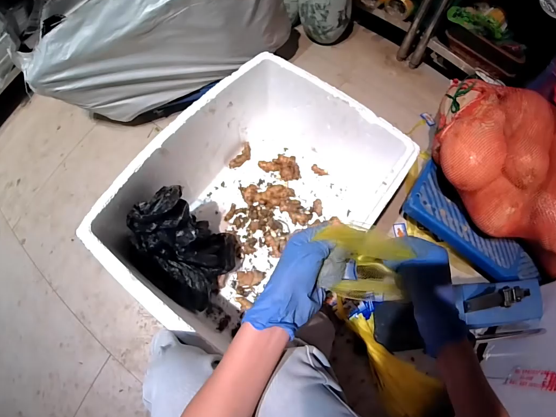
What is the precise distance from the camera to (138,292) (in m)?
0.52

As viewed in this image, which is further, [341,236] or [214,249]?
[214,249]

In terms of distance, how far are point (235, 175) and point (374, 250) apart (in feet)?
2.09

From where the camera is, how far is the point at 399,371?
701 millimetres

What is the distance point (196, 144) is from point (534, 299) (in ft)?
2.73

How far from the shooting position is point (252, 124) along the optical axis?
93.7 centimetres

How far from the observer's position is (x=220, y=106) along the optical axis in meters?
0.73

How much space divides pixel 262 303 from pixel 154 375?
0.16 meters

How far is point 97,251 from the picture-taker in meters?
0.55

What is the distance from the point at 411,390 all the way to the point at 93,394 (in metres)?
0.85

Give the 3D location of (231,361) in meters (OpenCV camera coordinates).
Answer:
(-0.048, 0.143, 0.289)

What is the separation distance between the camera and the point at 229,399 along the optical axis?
275 mm

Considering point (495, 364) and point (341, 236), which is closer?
point (341, 236)

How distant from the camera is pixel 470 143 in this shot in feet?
1.87

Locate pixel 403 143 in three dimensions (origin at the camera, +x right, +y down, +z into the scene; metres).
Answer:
(0.260, -0.144, 0.656)

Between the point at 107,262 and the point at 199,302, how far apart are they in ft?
0.79

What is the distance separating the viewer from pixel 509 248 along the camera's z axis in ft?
2.34

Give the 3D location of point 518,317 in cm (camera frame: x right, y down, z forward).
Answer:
(49.2, 21.3, 51.7)

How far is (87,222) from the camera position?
0.57 meters

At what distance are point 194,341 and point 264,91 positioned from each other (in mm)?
632
